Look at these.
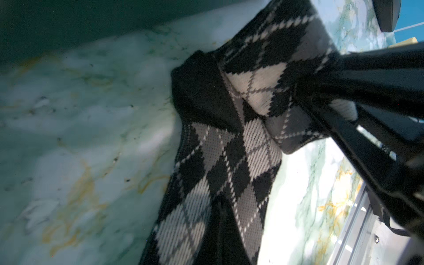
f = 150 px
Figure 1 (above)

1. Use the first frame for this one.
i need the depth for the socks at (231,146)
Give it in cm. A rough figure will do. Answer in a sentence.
The camera sees the socks at (231,146) at a depth of 9 centimeters.
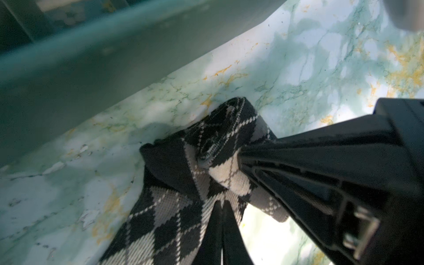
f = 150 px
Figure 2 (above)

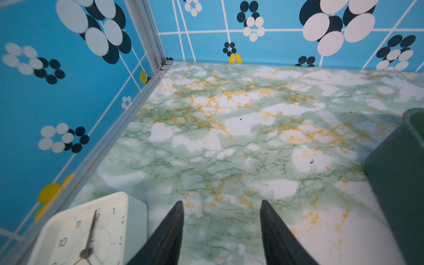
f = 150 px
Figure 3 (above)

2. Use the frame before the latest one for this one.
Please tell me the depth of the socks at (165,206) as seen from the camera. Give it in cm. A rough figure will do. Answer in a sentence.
Along the camera's viewing axis, the socks at (165,206) are 10 centimeters out.
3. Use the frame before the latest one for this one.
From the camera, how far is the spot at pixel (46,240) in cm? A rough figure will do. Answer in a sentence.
The spot at pixel (46,240) is at a depth of 9 centimeters.
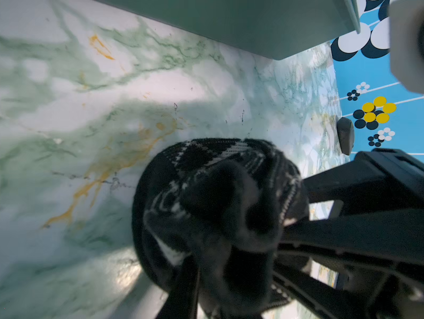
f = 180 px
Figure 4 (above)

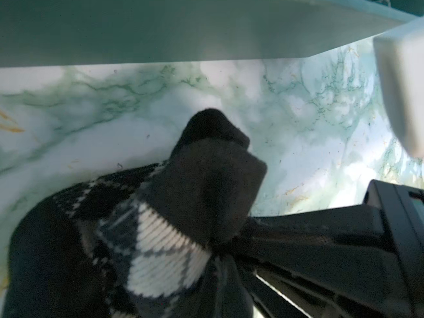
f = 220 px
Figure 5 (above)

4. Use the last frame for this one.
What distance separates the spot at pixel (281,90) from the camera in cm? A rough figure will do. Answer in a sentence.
The spot at pixel (281,90) lies at roughly 18 centimeters from the camera.
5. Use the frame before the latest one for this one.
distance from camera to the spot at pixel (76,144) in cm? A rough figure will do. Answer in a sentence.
Measured from the camera, the spot at pixel (76,144) is 7 centimeters away.
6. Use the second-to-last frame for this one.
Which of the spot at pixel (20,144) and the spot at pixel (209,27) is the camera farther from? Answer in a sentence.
Comparing how far the spot at pixel (20,144) and the spot at pixel (209,27) are from the camera, the farther is the spot at pixel (209,27).
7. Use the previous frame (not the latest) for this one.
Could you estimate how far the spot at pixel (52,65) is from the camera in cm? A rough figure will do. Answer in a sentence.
The estimated depth of the spot at pixel (52,65) from the camera is 7 centimeters.
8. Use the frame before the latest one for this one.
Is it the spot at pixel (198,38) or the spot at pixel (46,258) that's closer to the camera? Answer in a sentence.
Of the spot at pixel (198,38) and the spot at pixel (46,258), nearest the camera position is the spot at pixel (46,258).
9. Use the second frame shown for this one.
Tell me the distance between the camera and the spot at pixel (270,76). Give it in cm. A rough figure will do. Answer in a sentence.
The spot at pixel (270,76) lies at roughly 15 centimeters from the camera.
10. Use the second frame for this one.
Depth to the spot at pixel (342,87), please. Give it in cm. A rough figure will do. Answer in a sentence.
The photo places the spot at pixel (342,87) at a depth of 18 centimeters.
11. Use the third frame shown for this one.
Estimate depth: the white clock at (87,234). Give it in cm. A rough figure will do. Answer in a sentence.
From the look of it, the white clock at (87,234) is 15 centimeters from the camera.
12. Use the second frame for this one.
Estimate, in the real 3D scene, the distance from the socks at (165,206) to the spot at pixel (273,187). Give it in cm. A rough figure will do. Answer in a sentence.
Taking depth into account, the socks at (165,206) and the spot at pixel (273,187) are 7 centimeters apart.
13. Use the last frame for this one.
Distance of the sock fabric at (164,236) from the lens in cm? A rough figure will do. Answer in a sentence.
From where the picture was taken, the sock fabric at (164,236) is about 7 centimeters away.
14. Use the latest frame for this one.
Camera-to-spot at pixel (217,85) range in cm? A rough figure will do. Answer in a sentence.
From the look of it, the spot at pixel (217,85) is 14 centimeters from the camera.
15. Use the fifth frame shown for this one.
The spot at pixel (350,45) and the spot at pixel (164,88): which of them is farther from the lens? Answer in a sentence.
Of the spot at pixel (350,45) and the spot at pixel (164,88), the one with the larger depth is the spot at pixel (350,45).
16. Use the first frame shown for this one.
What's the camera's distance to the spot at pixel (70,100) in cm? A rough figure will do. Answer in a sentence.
From the lens, the spot at pixel (70,100) is about 7 centimeters away.
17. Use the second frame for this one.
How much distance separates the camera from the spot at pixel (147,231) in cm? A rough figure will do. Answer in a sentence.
Measured from the camera, the spot at pixel (147,231) is 10 centimeters away.
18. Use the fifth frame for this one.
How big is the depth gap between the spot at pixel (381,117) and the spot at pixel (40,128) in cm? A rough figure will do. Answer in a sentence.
The additional distance from the camera to the spot at pixel (381,117), beyond the spot at pixel (40,128), is 19 centimeters.
